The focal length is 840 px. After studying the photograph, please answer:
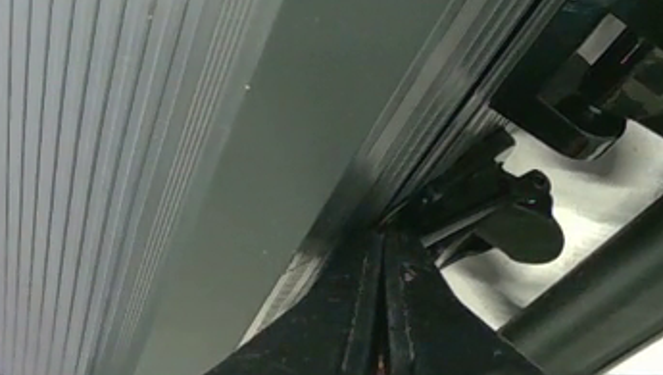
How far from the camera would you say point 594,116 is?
127 millimetres

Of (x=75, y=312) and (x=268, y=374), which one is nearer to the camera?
(x=268, y=374)

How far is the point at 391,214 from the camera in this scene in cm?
14.4

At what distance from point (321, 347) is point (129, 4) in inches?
2.25

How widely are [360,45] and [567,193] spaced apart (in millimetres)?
124

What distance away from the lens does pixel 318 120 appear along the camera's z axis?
99mm

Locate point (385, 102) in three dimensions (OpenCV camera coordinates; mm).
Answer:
(6, -9, 93)

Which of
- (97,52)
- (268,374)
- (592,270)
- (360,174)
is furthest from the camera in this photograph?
(592,270)

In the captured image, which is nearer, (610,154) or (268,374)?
(268,374)

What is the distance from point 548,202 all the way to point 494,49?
0.07 meters

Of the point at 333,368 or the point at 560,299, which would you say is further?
the point at 560,299

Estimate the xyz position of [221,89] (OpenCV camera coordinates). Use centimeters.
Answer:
(-1.4, -1.3, 10.9)

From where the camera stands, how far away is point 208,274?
135mm

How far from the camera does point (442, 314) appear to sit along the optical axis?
0.331 ft

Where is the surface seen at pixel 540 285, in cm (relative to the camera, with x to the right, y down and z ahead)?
(5.6, 2.6, 22.1)

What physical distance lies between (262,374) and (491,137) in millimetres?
97

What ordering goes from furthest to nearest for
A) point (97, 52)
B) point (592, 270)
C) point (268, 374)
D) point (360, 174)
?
point (592, 270) > point (97, 52) > point (360, 174) > point (268, 374)

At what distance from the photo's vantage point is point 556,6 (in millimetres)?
113

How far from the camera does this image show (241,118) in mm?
106

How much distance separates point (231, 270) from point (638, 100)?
0.221 feet

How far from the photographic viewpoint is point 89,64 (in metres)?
0.14

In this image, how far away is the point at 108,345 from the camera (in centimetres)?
18.5
